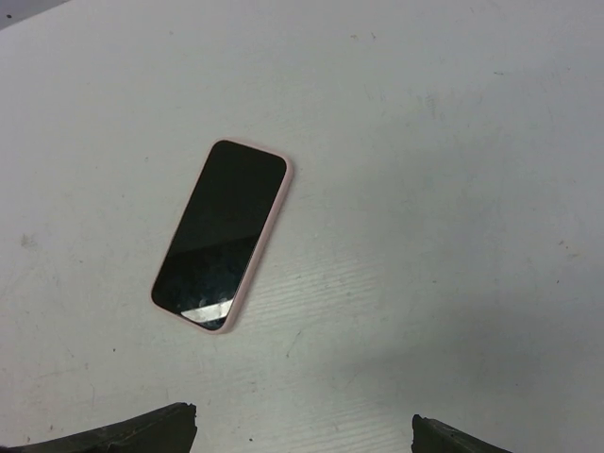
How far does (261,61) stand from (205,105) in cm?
5.3

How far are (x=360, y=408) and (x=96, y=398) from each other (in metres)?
0.231

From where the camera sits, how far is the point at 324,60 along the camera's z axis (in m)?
0.258

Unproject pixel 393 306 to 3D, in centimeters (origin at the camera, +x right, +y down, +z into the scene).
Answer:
(6.6, 5.7, 26.2)

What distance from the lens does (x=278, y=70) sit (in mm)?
266

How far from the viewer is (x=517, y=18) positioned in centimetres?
23.0

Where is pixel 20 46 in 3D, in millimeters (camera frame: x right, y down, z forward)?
(-237, -151, 311)

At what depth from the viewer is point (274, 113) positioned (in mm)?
269

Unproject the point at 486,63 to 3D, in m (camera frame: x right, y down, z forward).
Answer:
(0.120, -0.104, 0.236)

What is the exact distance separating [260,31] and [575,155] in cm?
22.5

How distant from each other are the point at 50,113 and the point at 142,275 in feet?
0.520

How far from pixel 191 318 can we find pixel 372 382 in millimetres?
148

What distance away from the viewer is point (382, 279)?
0.859 feet

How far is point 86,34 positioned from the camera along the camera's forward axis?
297 mm

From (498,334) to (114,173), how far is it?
31.3 centimetres

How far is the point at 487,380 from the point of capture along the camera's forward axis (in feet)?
0.827

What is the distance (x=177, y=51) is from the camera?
281 millimetres

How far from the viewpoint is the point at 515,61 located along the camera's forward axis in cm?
23.2
